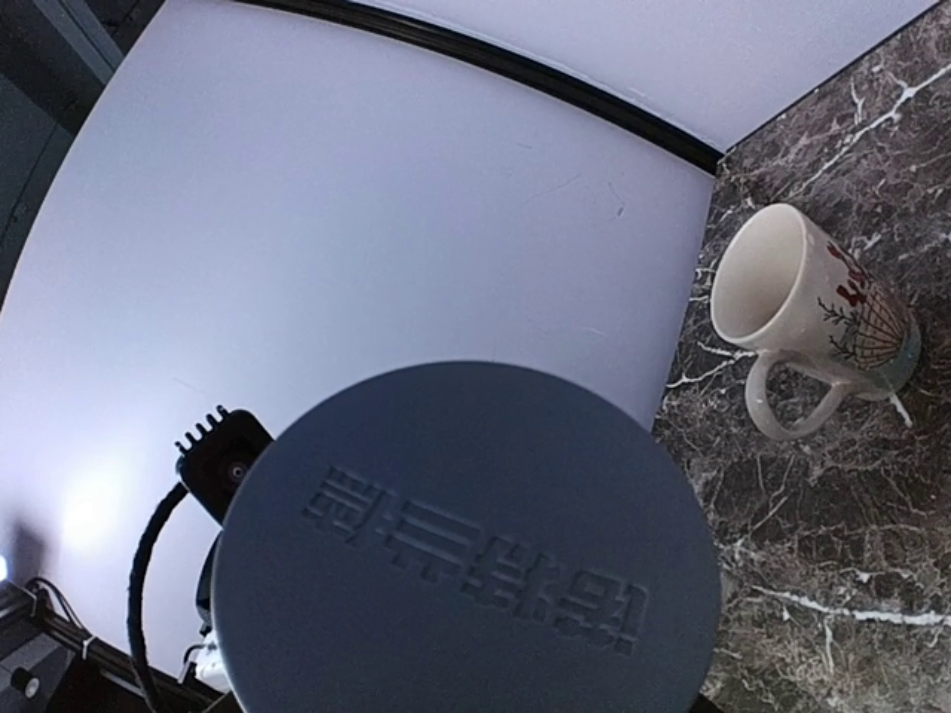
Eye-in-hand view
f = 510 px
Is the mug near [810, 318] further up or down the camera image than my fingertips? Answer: In the camera image, the mug near [810, 318] appears further up.
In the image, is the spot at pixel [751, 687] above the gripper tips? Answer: No.
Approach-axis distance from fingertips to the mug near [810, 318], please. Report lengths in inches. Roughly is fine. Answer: 6 inches along the approach axis.
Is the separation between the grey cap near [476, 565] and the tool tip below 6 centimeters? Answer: yes
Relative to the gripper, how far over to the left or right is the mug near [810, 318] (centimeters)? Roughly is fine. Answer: Estimate: 19 centimeters to the right.
